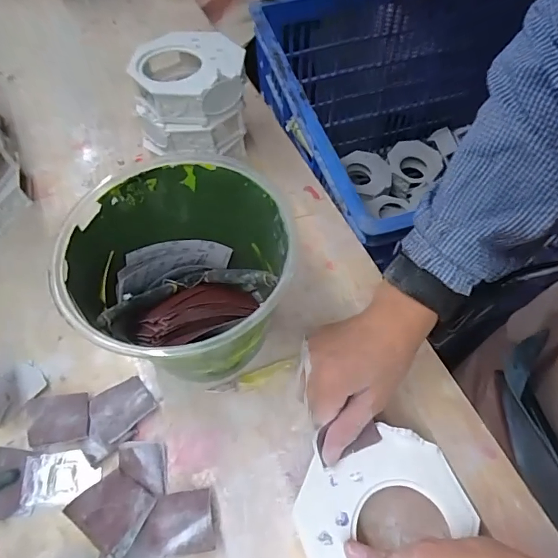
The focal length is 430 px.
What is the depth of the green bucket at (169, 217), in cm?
35.7
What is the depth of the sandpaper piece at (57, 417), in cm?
36.1
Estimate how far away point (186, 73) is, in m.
0.435
